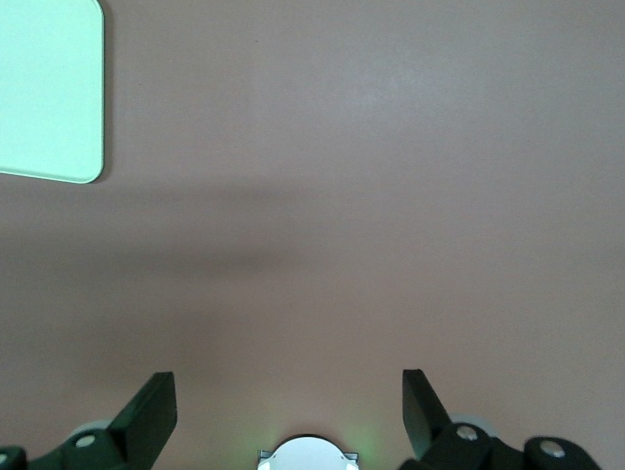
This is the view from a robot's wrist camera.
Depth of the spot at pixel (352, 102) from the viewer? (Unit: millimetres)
551 mm
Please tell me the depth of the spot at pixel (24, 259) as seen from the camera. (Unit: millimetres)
621 mm
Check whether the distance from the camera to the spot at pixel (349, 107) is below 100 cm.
yes
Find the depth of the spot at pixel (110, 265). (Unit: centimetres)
62.0 cm
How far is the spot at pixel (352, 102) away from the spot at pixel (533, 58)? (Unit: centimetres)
25.7 cm
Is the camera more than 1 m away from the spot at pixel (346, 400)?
no
